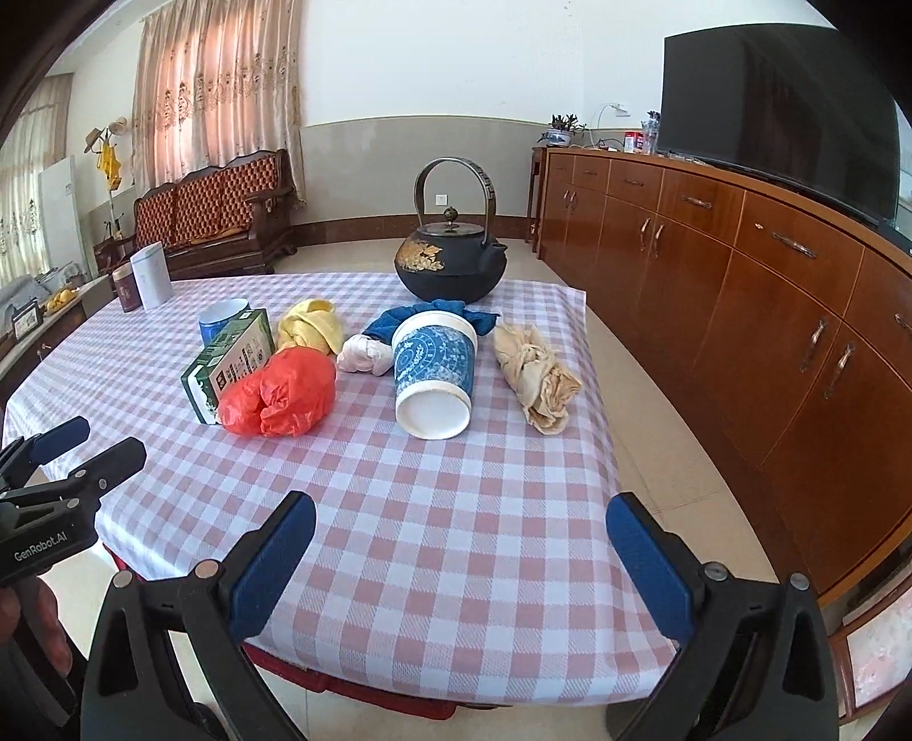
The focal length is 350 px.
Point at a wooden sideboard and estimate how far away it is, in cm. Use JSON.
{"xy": [733, 266], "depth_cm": 67.0}
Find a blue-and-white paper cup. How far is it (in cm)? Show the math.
Pixel: (435, 346)
Opposite edges: (434, 310), (434, 439)
Size in pixels = 439 − 310 = 129 px
Real size ≈ 10.2 cm
Distance from the camera = focal length × real size / size in pixels = 350 × 10.2 / 129 = 27.7 cm
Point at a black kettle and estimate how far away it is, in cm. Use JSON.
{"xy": [451, 258], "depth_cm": 39.1}
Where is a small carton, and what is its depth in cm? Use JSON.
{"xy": [242, 348], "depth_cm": 28.9}
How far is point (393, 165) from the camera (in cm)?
213.5
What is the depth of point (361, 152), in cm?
204.3
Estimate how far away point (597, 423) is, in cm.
29.4
